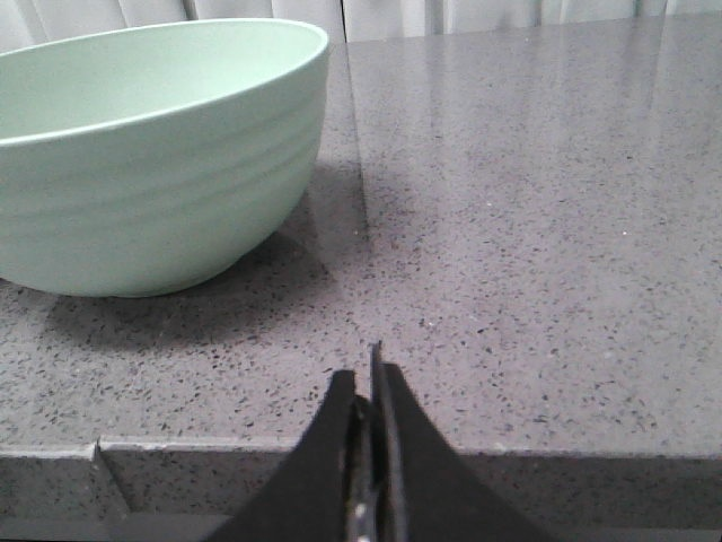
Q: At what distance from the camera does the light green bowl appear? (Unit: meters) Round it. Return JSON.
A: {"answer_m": 0.18}
